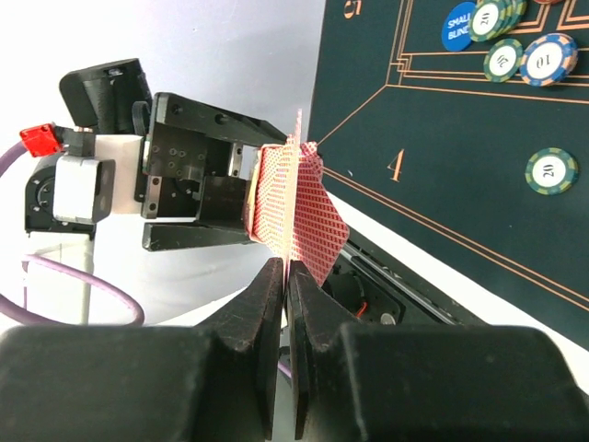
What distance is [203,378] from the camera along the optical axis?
37mm

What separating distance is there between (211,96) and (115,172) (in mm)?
443

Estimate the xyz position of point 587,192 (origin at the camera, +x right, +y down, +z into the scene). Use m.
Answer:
(0.239, -0.022, 0.290)

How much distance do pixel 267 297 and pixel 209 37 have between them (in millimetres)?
639

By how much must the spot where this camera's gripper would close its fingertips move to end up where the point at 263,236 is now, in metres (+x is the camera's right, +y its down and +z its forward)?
(-0.016, -0.008, 0.090)

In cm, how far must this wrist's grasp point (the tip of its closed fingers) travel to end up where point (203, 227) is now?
15.0

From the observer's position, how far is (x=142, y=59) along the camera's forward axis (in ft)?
1.958

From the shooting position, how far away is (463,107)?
15.49 inches

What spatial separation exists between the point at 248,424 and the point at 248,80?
2.238 feet

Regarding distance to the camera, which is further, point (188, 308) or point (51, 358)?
point (188, 308)

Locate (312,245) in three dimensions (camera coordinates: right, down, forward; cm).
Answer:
(1.0, 1.3, 19.0)

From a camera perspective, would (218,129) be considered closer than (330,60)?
Yes

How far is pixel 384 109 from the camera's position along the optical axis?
51.2cm

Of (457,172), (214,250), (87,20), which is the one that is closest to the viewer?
(457,172)

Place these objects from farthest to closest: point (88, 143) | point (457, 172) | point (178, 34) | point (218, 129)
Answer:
point (178, 34) > point (457, 172) > point (218, 129) > point (88, 143)

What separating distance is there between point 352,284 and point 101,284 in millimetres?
359

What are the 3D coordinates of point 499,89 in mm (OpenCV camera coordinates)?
(204, -128, 354)

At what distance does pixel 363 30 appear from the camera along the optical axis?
1.783 feet

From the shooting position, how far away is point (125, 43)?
58.1 centimetres

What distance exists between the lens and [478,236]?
38.4 centimetres

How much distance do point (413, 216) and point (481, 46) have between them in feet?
0.671

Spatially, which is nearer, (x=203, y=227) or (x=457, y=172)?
(x=203, y=227)

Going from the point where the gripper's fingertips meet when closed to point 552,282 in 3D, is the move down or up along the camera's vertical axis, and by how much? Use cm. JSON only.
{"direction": "down", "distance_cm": 3.7}

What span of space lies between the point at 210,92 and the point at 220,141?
1.339 feet

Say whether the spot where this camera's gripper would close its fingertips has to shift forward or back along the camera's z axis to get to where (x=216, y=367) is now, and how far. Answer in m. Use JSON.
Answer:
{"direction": "back", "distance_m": 0.108}

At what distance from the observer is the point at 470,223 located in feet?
1.283

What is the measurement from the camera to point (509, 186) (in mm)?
350
